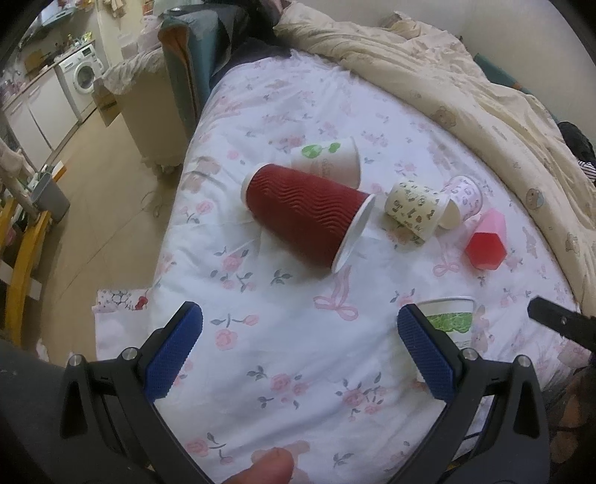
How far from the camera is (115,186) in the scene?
34.12 inches

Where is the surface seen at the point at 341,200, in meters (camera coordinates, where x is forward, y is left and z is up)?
(0.193, -0.036, 0.033)

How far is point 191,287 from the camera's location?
207mm

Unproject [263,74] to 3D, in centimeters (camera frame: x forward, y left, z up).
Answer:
(45.7, 8.7, 40.8)

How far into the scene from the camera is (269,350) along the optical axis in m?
0.187

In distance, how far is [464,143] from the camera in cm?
40.2

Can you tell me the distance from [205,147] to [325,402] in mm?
351

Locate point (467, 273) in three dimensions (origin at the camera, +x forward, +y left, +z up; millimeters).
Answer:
(255, -234, -48)

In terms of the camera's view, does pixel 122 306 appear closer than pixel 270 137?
No

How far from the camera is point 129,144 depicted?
1.010 meters

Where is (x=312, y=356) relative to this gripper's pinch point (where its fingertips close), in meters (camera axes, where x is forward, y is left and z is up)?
(0.060, -0.012, -0.072)

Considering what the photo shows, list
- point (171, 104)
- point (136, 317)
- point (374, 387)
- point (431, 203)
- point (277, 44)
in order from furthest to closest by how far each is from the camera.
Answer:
point (277, 44), point (171, 104), point (136, 317), point (431, 203), point (374, 387)

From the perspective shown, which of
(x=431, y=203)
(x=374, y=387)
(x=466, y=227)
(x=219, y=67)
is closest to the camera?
(x=374, y=387)

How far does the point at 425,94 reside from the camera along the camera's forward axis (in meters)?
0.414

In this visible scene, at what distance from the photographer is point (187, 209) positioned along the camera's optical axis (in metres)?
0.253

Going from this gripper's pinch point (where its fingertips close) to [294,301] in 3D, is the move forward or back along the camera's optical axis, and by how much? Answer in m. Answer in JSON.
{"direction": "forward", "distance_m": 0.090}

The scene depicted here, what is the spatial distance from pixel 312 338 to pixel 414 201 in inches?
7.41

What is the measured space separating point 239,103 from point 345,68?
418 millimetres

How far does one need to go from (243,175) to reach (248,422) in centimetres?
28.1

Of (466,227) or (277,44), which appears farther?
(277,44)

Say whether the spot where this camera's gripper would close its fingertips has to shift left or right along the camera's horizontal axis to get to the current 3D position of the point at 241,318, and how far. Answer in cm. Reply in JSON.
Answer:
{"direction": "left", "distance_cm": 5.3}

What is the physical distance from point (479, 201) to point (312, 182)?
0.257 meters

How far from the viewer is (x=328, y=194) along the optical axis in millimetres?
199

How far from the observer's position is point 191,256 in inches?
8.79

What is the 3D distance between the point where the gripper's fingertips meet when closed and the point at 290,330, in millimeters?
88

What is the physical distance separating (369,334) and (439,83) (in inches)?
24.65

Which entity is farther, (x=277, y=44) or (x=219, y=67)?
(x=277, y=44)
